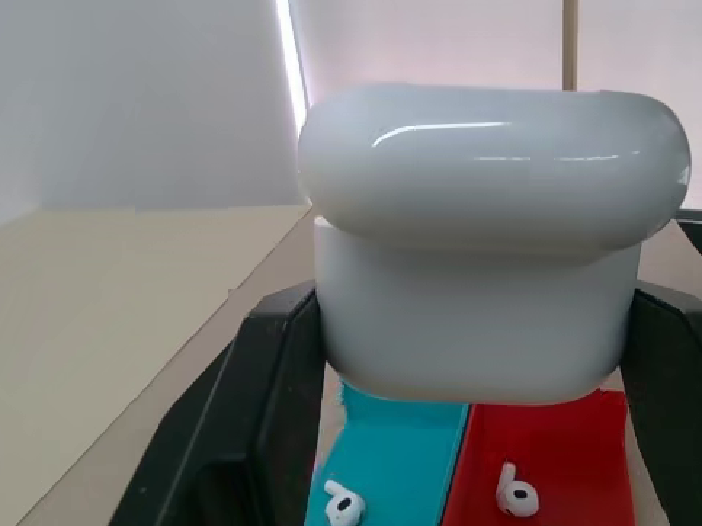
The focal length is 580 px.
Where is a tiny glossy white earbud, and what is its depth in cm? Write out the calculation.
Position in the image: (516, 497)
Edge pixels: (497, 489), (535, 489)
Size in pixels = 535 - 497 = 38 px
Physical size ≈ 1.6 cm
Depth = focal length * physical size / size in pixels = 580 * 1.6 / 38 = 24.4 cm
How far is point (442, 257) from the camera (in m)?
0.082
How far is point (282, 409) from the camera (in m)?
0.068
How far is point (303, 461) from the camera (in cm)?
7.9
